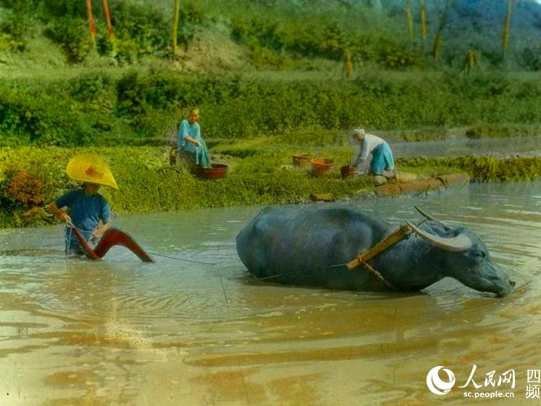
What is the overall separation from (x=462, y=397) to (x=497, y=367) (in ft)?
1.42

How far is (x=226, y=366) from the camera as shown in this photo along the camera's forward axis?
4408 mm

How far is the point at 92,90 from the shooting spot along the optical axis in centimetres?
942

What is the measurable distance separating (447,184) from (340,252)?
483cm

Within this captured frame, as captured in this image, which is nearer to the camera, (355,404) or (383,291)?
(355,404)

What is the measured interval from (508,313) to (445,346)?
779 millimetres

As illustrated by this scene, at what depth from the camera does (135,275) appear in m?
6.52

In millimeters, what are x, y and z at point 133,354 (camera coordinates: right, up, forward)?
(-772, -856, 4658)

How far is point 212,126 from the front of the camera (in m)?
9.71

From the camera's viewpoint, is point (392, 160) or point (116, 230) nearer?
point (116, 230)

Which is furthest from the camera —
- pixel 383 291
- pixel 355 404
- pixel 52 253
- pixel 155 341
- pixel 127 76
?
pixel 127 76

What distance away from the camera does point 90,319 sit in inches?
209

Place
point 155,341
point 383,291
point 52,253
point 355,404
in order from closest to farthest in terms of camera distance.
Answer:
point 355,404 < point 155,341 < point 383,291 < point 52,253

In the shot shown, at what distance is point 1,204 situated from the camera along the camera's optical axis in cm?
830

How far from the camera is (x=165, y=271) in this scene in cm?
663

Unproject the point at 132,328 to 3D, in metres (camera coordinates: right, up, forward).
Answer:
(-0.85, -0.77, 5.08)

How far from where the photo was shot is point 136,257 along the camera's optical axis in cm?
729

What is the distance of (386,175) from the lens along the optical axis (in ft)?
31.9

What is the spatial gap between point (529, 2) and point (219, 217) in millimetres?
4835

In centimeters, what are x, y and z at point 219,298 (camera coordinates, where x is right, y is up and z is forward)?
(-36, -67, 580)

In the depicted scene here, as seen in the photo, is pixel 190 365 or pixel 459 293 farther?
pixel 459 293

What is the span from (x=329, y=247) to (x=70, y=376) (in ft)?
7.41

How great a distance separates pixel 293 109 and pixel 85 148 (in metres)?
2.49
